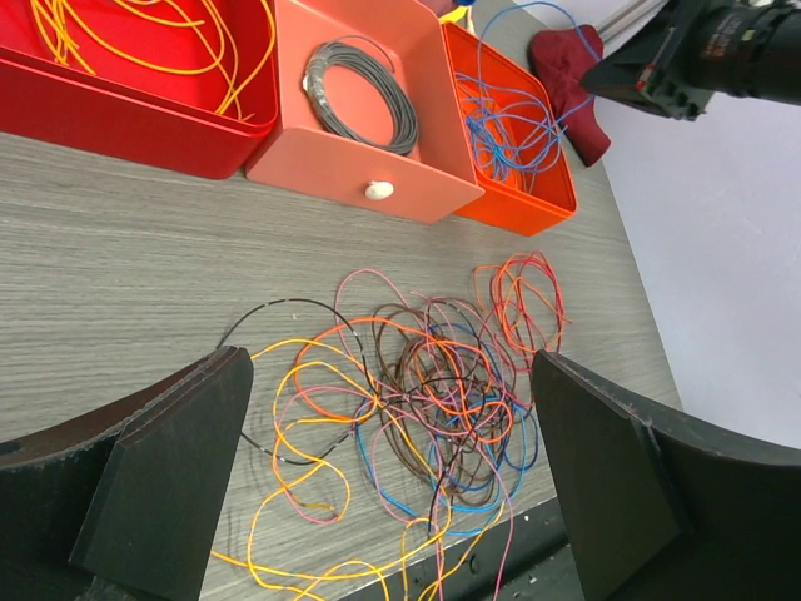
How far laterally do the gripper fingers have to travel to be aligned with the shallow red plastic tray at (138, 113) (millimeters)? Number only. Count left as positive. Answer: +130
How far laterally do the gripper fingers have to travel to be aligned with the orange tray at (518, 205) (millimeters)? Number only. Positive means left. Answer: -121
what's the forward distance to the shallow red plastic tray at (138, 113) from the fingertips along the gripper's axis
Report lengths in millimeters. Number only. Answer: 153
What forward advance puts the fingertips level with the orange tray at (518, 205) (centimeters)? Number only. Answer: 30.0
